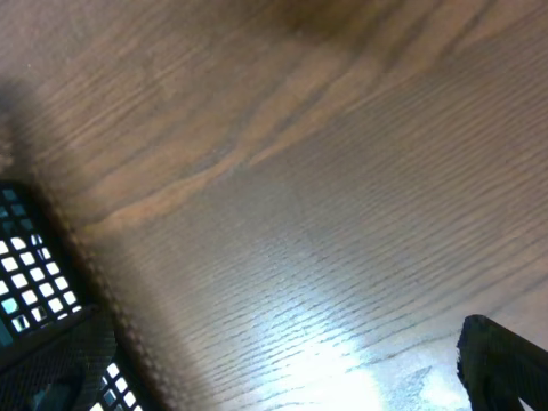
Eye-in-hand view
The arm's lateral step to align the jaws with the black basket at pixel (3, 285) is 16.7 cm left.
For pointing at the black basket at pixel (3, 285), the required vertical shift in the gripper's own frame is down.
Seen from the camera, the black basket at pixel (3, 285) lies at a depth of 21.8 cm.
